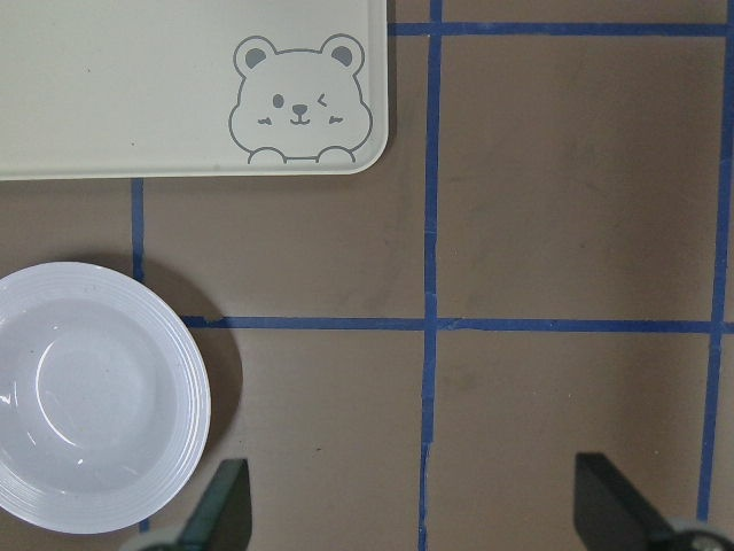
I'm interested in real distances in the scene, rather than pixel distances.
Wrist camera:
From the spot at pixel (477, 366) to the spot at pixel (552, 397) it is 2.7 inches.
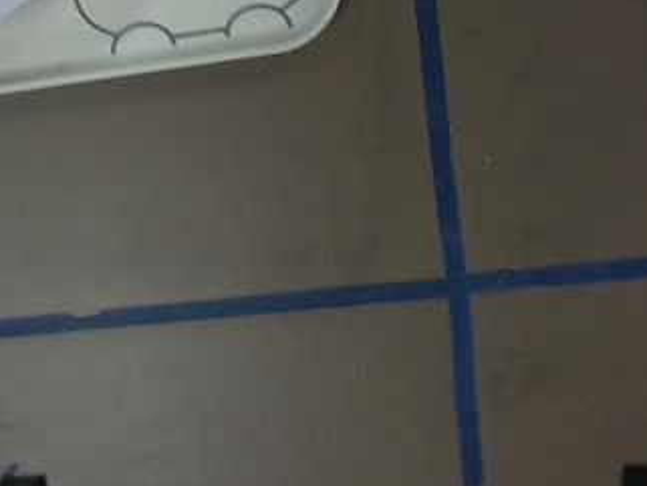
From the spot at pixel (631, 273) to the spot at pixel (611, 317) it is 0.9 inches.
